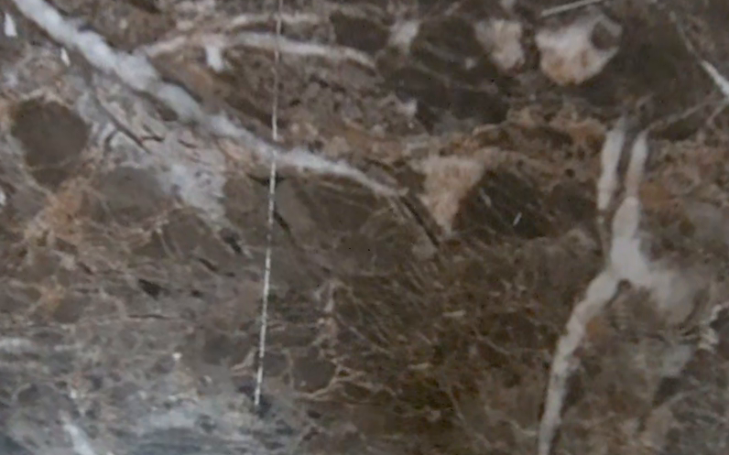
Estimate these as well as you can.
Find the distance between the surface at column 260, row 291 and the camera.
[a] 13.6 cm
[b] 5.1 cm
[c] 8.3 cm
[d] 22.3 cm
a
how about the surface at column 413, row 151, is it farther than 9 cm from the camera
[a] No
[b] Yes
b
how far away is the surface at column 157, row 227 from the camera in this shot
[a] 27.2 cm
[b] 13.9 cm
b
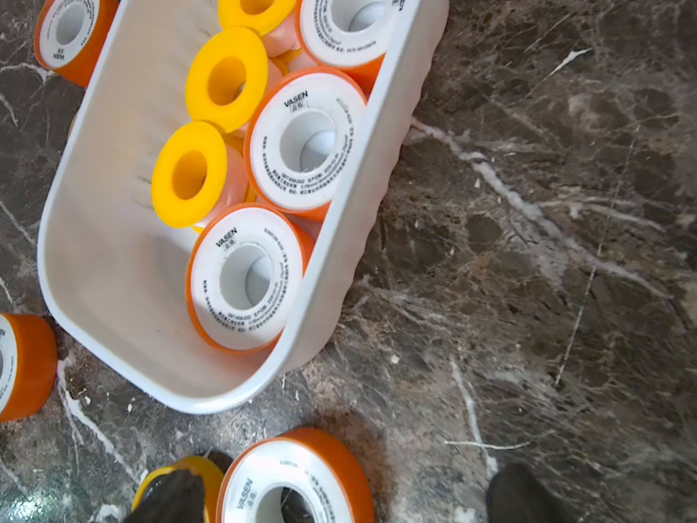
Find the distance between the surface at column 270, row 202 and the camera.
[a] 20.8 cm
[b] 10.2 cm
a
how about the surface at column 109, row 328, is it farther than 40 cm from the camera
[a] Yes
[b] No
b
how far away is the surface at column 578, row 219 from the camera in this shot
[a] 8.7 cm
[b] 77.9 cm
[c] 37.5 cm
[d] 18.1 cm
d
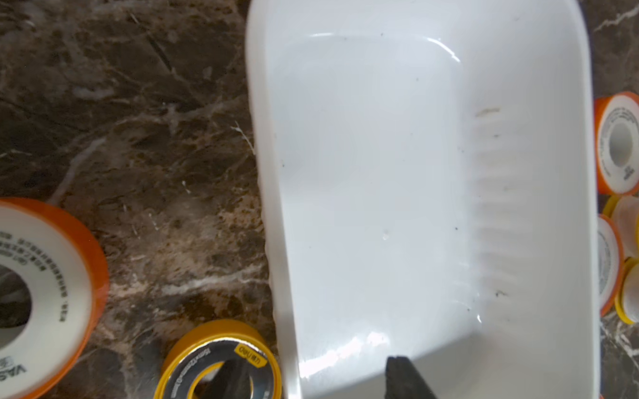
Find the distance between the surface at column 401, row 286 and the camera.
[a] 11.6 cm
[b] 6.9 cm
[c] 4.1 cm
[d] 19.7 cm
d
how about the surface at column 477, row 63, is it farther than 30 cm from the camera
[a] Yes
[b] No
b
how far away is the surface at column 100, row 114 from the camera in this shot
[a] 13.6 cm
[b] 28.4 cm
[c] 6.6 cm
a
